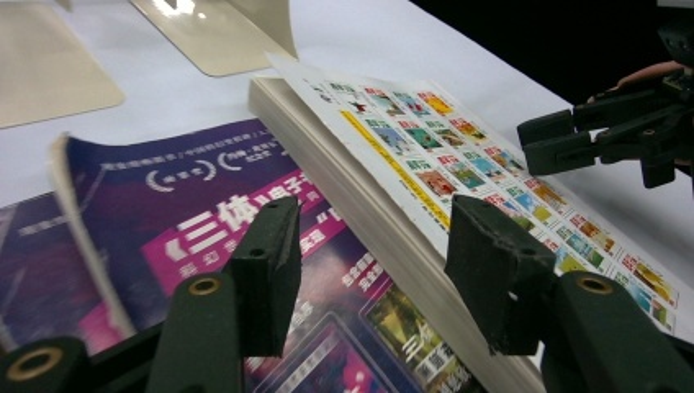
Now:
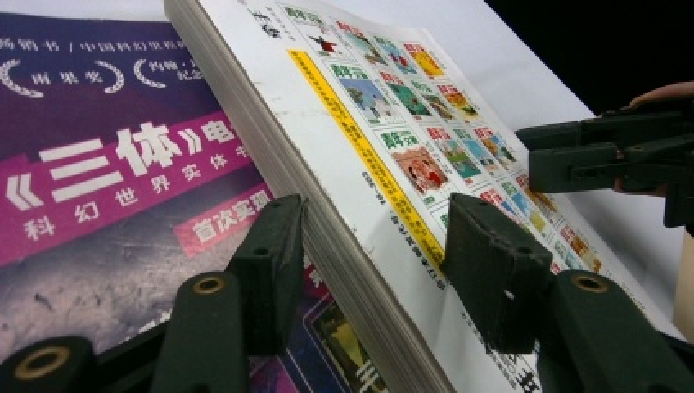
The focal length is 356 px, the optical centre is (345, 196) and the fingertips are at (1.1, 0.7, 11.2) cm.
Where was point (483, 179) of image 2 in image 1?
[487, 187]
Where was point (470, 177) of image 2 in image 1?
[475, 187]
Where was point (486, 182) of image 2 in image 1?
[490, 189]
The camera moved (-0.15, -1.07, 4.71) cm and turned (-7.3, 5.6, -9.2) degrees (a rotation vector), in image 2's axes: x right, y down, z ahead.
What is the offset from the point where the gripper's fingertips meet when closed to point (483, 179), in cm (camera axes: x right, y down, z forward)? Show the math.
Same point in image 1: (487, 187)
Lens distortion: small
Without the rotation = (487, 187) rotated by (7.3, -5.6, 9.2) degrees = (452, 162)
Disparity in x = 452 - 483 = -31 px
Pixels from centre = 452 - 345 = 107 px
Depth = (focal length · move right - pixels from centre · move ahead) / disparity = (356 · (-0.15) - 107 · 4.71) / (-31) = (-53.4 - 503.97) / (-31) = -557.37 / (-31) = 18.0 cm
Right of the camera = (x - centre x) · depth / focal length = (483 - 345) · 18.0 / 356 = 7.0 cm
Down from the camera = (y - centre y) · depth / focal length = (179 - 196) · 18.0 / 356 = -0.9 cm
Offset = (right, down, depth) - fingertips = (7.0, -0.9, 18.0) - (1.1, 0.7, 11.2) = (5.9, -1.6, 6.8) cm
If I closed now, would that point be between the fingertips? no
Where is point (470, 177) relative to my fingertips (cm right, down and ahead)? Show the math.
Same point in image 1: (475, 187)
Lens distortion: small
Without the rotation = (475, 187) rotated by (7.3, -5.6, 9.2) degrees = (441, 160)
Disparity in x = 441 - 470 = -29 px
Pixels from centre = 441 - 345 = 96 px
Depth = (focal length · move right - pixels from centre · move ahead) / disparity = (356 · (-0.15) - 96 · 4.71) / (-29) = (-53.4 - 452.16) / (-29) = -505.56 / (-29) = 17.4 cm
Right of the camera = (x - centre x) · depth / focal length = (470 - 345) · 17.4 / 356 = 6.1 cm
Down from the camera = (y - centre y) · depth / focal length = (177 - 196) · 17.4 / 356 = -0.9 cm
Offset = (right, down, depth) - fingertips = (6.1, -0.9, 17.4) - (1.1, 0.7, 11.2) = (5.0, -1.6, 6.2) cm
If I closed now, would that point be between the fingertips? no
